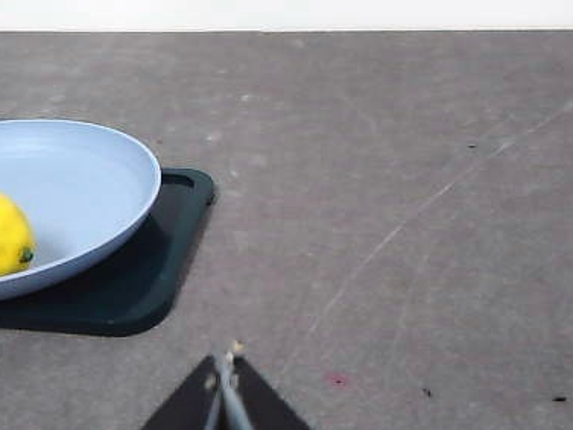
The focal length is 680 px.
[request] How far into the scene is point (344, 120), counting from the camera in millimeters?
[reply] Roughly 543 mm.
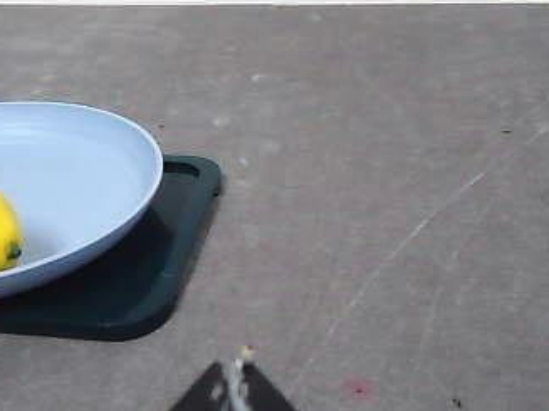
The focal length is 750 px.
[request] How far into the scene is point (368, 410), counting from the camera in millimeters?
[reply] Roughly 288 mm.
